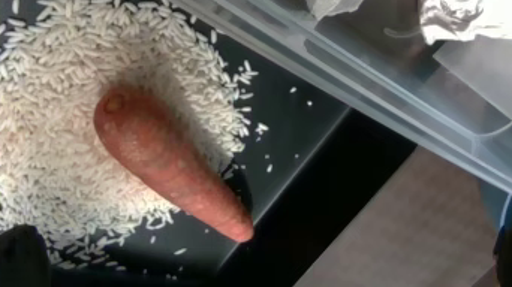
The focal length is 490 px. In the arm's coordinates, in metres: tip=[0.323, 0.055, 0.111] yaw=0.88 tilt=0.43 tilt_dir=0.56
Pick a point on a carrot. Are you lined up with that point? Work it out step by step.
Carrot: pixel (142, 138)
Going straight down, the gripper lands at: (143, 6)
Offset right in the image ≈ -0.011 m
Offset up in the image ≈ -0.039 m
Image right, in the arm's axes = (cos(yaw), sin(yaw)) = (cos(0.88), sin(0.88)) = (0.637, 0.771)
Image up, in the arm's axes = (-sin(yaw), cos(yaw)) = (-0.771, 0.637)
Move = offset right * image right + offset up * image up = -0.011 * (0.637, 0.771) + (-0.039) * (-0.771, 0.637) = (0.023, -0.033) m
Target = tip + move = (0.323, 0.055) + (0.023, -0.033) = (0.346, 0.022) m
Distance to move = sqrt(0.023^2 + (-0.033)^2) = 0.040 m
Lined up (within 0.02 m)? 0.040 >= 0.02, so no
